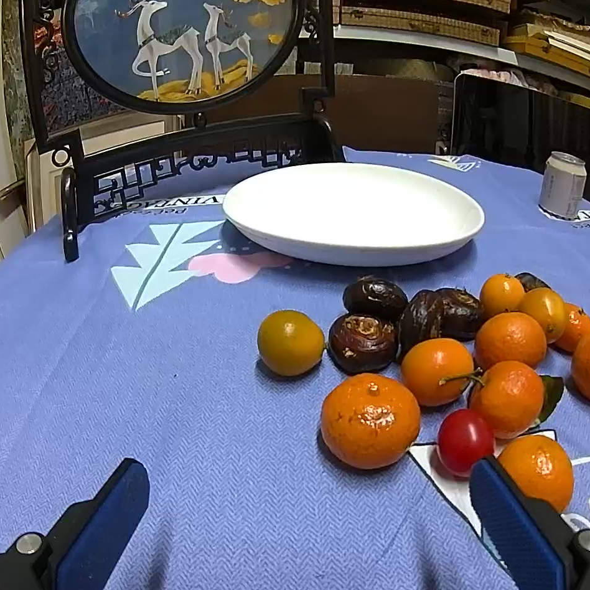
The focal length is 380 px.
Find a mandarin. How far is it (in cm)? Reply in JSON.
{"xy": [371, 416], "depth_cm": 15.7}
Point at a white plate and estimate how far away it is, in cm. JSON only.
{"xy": [340, 213], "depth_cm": 38.7}
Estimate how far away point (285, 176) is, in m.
0.424
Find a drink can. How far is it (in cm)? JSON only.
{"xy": [564, 179], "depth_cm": 40.6}
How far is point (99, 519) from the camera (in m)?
0.076
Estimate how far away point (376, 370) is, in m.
0.222
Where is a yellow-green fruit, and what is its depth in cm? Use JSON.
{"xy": [291, 342], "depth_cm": 20.1}
